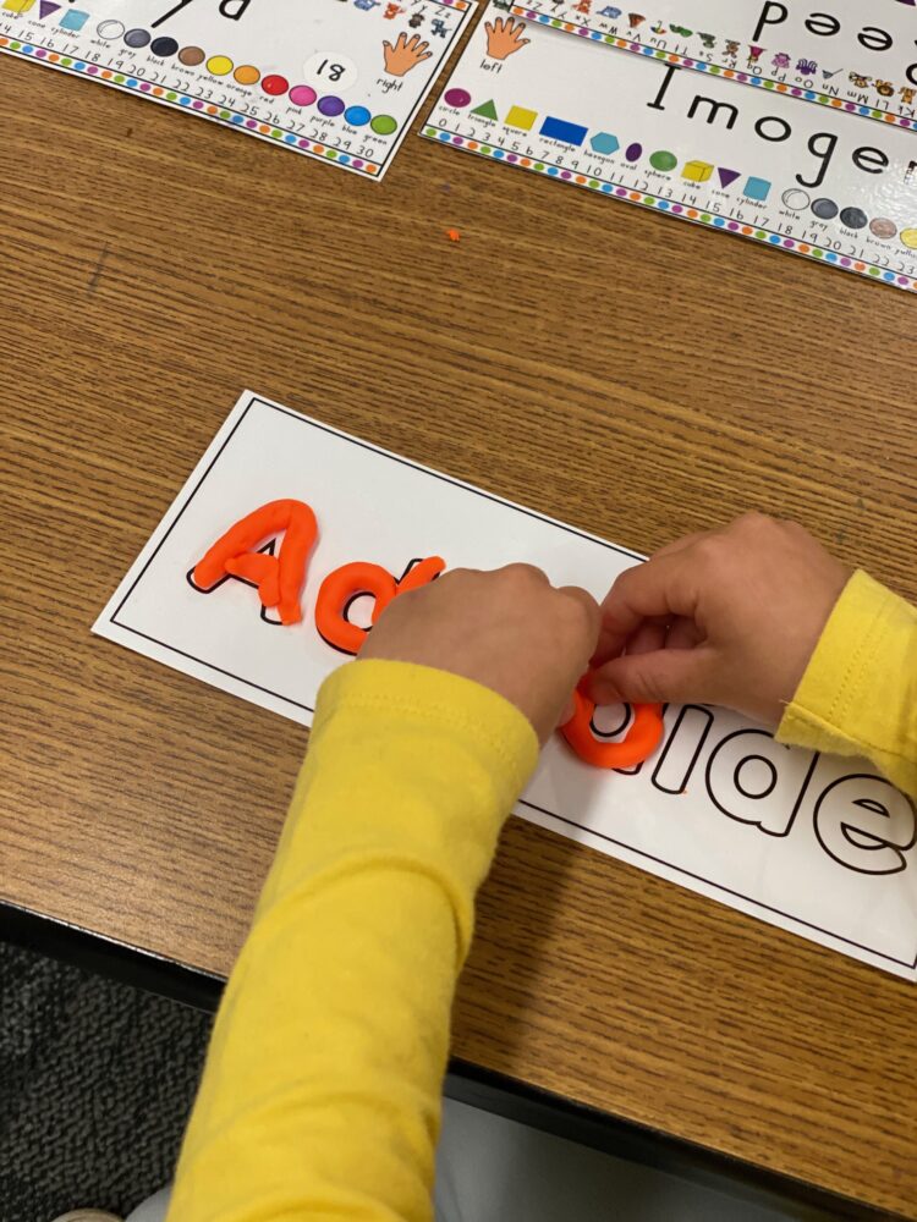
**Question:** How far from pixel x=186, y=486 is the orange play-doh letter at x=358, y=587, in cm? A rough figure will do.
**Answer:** 6 cm

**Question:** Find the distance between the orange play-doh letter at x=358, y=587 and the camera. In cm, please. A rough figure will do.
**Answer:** 49 cm

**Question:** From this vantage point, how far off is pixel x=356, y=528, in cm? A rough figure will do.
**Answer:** 50 cm

